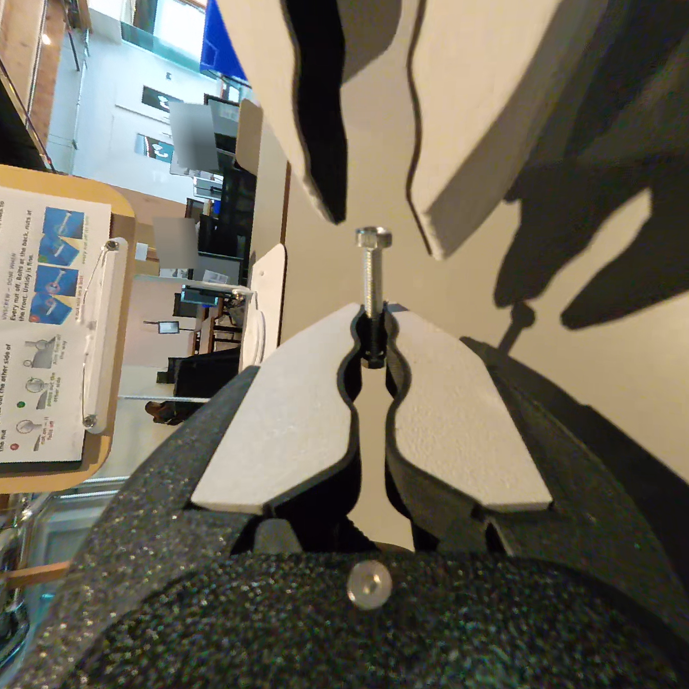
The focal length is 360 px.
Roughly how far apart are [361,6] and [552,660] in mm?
139

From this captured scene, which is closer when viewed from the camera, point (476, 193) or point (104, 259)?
point (476, 193)

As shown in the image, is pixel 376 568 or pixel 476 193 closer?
pixel 376 568

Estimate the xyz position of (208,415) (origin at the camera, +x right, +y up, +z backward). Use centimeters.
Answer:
(-3.0, -1.6, -8.4)

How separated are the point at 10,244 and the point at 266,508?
49.6 cm

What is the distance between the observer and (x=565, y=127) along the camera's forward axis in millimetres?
119

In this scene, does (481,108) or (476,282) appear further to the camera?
(476,282)

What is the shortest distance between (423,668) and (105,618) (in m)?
0.043

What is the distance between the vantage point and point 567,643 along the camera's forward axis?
0.142 feet

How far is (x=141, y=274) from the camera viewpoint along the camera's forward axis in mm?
4979

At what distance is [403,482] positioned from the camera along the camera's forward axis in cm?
7.0

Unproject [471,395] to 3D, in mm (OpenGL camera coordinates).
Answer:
(32, -12, -86)

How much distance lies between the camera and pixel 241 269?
2381 mm

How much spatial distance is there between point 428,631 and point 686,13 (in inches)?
6.21

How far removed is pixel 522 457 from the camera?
0.071 metres

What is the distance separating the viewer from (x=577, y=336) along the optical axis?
0.109 metres

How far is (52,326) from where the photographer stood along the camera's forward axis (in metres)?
0.416

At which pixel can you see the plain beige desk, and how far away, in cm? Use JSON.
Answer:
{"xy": [643, 398], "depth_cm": 9.2}

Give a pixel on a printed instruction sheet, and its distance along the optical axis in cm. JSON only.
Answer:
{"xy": [21, 323], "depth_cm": 40.9}
